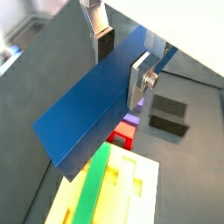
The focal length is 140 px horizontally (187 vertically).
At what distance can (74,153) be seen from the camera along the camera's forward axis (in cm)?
12.1

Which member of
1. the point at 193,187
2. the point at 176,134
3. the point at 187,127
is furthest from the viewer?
the point at 176,134

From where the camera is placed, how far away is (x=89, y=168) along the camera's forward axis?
1.089ft

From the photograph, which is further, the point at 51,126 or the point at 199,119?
the point at 199,119

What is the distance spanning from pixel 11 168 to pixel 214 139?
2.014 feet

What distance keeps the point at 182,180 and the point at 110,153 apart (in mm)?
221

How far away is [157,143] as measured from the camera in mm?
452

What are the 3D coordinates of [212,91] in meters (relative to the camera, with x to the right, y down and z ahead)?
(0.425, -0.066, 0.555)

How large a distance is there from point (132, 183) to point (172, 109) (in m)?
0.264

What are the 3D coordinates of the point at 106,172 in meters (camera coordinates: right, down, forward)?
(-0.008, 0.122, 0.377)

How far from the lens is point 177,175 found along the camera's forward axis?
15.95 inches

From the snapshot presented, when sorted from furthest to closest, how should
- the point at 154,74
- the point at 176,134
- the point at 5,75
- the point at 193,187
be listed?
the point at 176,134 > the point at 193,187 > the point at 5,75 > the point at 154,74

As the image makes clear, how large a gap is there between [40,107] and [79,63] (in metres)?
0.218

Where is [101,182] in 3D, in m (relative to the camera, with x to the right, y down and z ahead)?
(-0.019, 0.122, 0.320)

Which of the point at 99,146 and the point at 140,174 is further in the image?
the point at 140,174

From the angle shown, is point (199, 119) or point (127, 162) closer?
point (127, 162)

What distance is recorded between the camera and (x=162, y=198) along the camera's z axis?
37.7 cm

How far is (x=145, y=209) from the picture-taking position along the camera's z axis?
1.039 feet

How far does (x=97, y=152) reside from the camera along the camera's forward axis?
0.351 meters

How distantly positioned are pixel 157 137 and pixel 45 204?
0.368 metres

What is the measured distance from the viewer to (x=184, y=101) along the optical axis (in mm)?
531

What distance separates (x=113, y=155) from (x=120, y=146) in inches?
3.01

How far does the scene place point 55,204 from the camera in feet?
1.050
